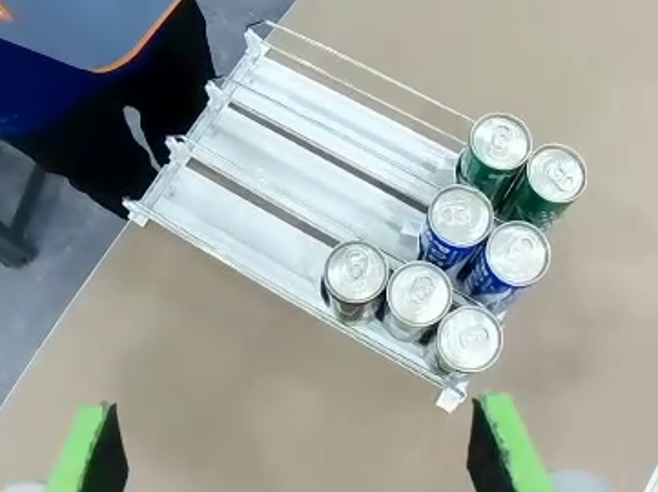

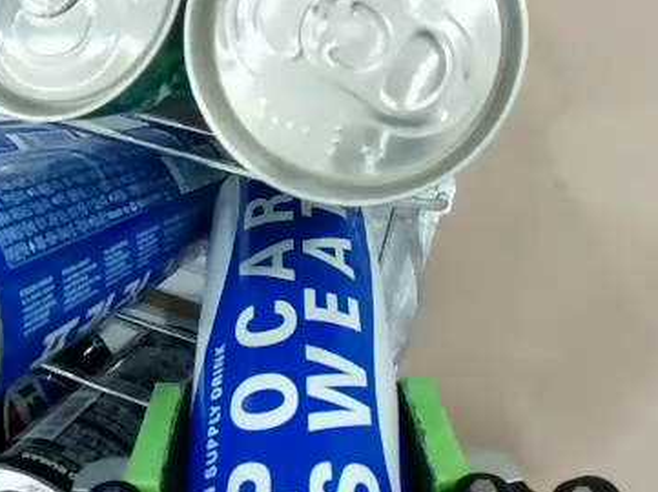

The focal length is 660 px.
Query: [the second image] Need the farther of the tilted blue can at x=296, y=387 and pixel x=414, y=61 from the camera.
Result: tilted blue can at x=296, y=387
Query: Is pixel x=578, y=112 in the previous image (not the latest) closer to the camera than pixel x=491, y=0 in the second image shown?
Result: No.
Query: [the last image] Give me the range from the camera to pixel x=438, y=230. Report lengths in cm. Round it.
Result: 24
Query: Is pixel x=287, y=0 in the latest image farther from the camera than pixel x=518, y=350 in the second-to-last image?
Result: No.
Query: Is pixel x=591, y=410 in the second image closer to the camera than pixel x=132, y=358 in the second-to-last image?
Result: Yes.
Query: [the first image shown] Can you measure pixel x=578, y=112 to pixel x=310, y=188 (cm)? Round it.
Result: 31
